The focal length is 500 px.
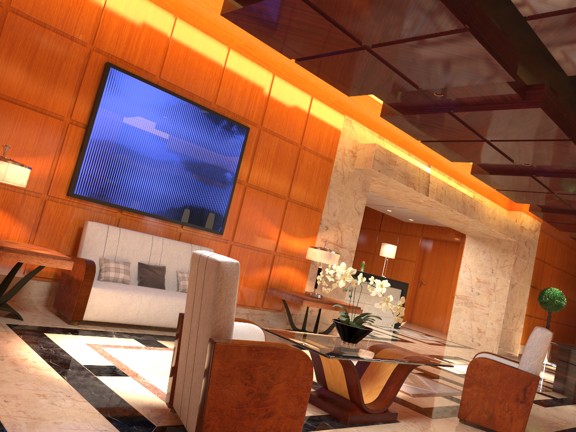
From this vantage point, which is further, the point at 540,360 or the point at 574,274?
the point at 574,274

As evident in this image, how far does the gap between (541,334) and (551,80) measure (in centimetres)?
389

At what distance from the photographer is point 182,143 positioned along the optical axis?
19.3 feet

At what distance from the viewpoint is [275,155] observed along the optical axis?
6967mm

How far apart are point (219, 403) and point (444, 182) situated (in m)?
8.06

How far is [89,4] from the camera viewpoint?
509 centimetres

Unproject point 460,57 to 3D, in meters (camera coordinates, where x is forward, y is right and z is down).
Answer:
(4.78, 1.65, -1.33)

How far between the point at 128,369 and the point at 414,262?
12.9m

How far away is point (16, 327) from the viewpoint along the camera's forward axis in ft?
13.1

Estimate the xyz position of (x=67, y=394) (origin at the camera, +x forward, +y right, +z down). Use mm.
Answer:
(2826, -1249, 1122)

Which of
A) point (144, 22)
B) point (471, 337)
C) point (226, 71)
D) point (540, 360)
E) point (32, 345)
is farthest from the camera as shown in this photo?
point (471, 337)

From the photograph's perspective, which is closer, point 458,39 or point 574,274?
point 458,39

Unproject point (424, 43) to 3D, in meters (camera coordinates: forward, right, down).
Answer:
(4.68, 1.28, -1.44)

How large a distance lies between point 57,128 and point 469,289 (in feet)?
35.3

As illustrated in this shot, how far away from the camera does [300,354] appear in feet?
8.27

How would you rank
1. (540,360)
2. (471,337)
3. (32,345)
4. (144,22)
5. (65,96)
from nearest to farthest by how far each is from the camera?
(32,345)
(540,360)
(65,96)
(144,22)
(471,337)

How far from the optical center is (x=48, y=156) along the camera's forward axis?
4.92 m

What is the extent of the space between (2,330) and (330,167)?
16.7 feet

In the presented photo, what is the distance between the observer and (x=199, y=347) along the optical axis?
2.55m

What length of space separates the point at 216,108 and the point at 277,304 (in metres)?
2.92

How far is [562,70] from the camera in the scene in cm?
636

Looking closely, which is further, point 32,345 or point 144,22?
point 144,22

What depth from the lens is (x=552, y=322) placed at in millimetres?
15247
